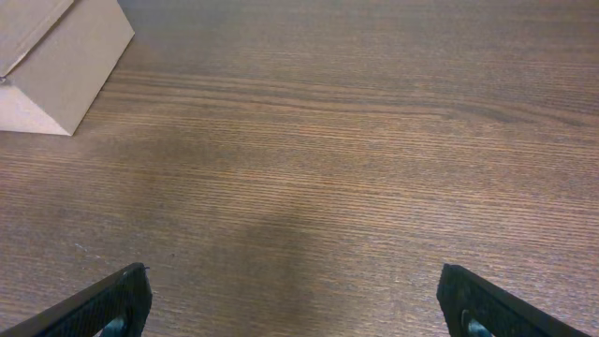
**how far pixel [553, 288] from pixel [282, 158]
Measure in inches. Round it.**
Estimated: 7 in.

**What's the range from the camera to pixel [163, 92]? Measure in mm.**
Close to 269 mm.

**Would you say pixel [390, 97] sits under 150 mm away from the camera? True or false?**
False

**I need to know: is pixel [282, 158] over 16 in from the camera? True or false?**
False

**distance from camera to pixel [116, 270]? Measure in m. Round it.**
I'd estimate 0.19 m.

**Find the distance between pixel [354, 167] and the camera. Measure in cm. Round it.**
I'd estimate 22 cm.

